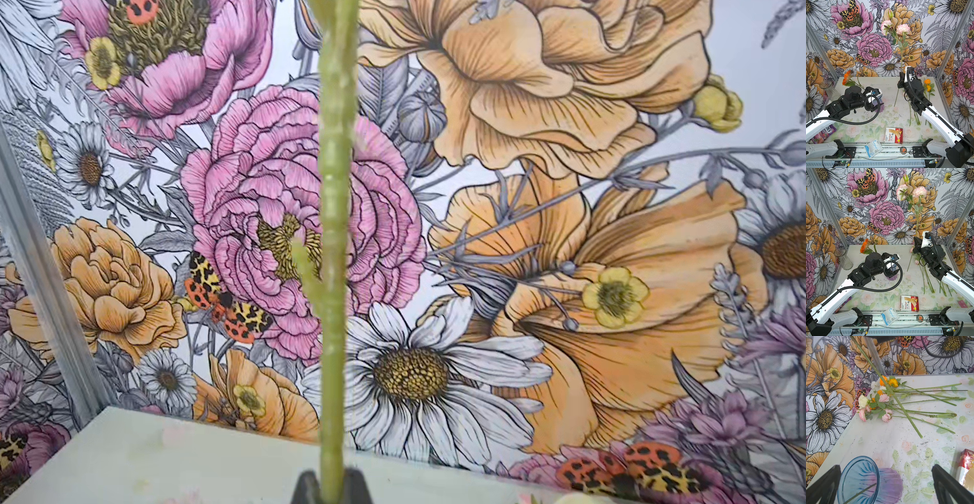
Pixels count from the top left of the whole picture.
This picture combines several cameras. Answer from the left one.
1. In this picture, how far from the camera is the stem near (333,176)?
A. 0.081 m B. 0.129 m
A.
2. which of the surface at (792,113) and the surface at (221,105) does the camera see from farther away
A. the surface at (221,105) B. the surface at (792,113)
A.
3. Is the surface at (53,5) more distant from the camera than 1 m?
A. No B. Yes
A.
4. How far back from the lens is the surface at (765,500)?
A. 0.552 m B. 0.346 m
A.
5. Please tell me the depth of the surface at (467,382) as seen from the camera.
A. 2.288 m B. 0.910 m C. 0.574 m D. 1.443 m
C.
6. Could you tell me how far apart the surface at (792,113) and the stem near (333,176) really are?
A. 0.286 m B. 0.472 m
B.
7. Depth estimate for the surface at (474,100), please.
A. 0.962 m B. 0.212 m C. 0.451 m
C.
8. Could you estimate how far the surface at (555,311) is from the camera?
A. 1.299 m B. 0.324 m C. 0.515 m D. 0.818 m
C.
